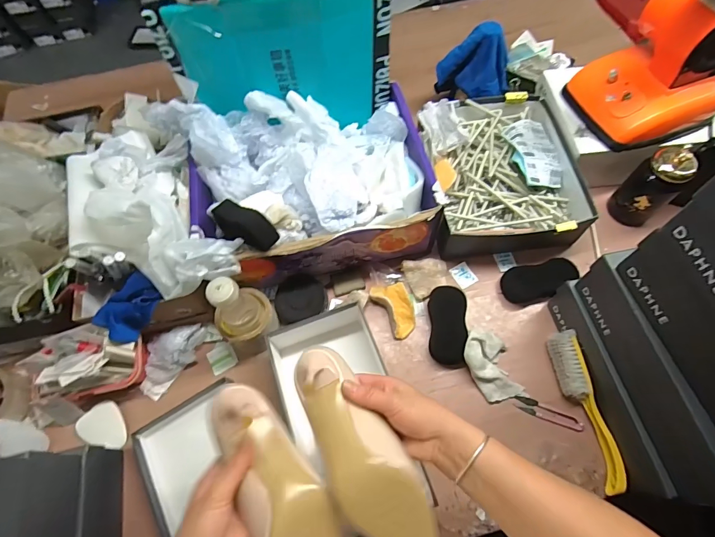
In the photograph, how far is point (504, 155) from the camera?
0.742m

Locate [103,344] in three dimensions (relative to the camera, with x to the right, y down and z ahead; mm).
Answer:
(-398, 119, 603)

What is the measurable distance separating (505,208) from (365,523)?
592 mm

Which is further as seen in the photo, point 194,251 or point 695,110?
point 695,110

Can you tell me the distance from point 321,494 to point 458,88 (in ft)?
2.595

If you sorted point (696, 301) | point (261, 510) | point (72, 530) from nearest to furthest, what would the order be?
point (261, 510) → point (696, 301) → point (72, 530)

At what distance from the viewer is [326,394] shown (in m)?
0.396

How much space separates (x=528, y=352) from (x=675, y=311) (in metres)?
0.245

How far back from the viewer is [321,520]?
35.5 centimetres

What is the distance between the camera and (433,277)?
2.288 feet

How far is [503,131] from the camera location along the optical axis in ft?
2.511

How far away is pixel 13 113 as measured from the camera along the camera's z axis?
3.254 ft

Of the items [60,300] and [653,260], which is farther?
[60,300]

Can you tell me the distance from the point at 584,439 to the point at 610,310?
0.681 feet

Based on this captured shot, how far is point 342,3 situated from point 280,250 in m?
0.381

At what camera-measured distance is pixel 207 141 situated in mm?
622

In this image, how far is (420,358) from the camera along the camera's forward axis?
2.151 ft

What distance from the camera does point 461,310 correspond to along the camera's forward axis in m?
0.649

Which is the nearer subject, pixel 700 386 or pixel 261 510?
pixel 261 510

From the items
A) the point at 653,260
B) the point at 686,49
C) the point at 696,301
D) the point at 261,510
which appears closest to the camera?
the point at 261,510

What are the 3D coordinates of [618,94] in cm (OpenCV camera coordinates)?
(44.6, -29.7, 65.8)

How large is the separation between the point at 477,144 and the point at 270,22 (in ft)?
1.405

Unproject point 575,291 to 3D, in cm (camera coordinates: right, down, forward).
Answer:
(33.4, 3.6, 59.2)
